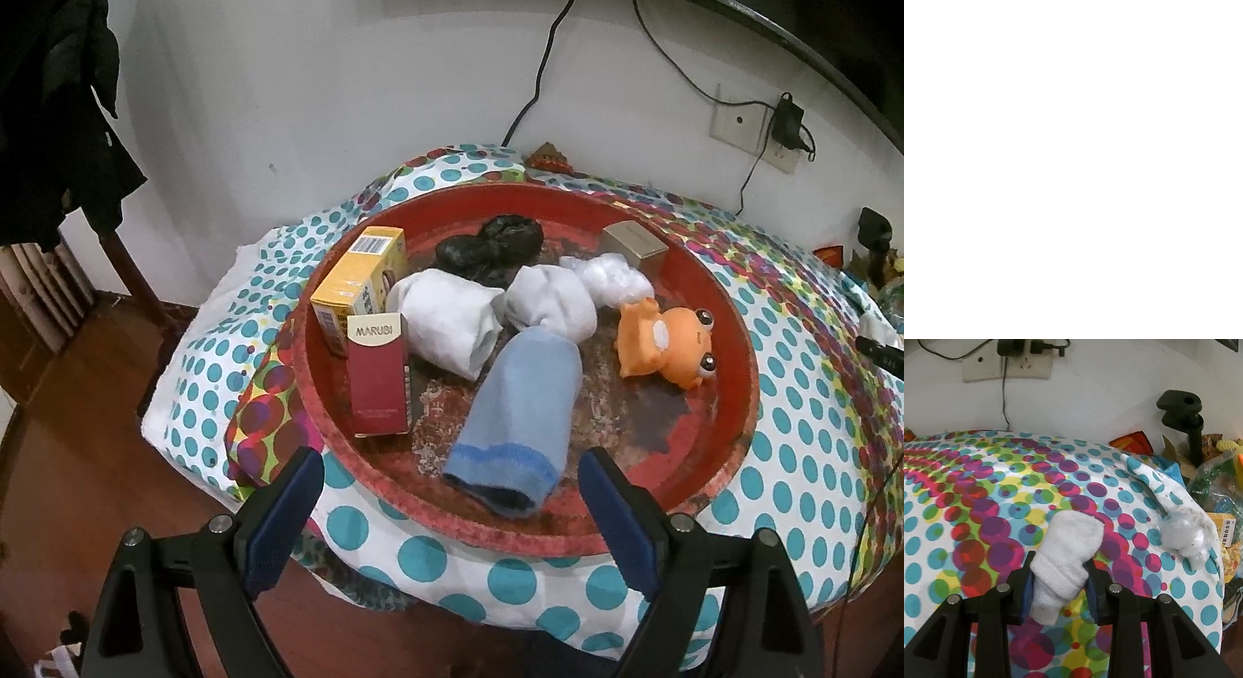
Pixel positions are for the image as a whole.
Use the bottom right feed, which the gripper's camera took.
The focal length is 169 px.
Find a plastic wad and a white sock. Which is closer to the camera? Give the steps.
Plastic wad: pixel (1185, 541), depth ≈ 14.2 cm
White sock: pixel (1068, 552), depth ≈ 9.0 cm
Comparison: 9.0 < 14.2
Answer: white sock
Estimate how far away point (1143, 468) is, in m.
0.211
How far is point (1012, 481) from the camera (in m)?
0.211
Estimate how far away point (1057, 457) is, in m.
0.258
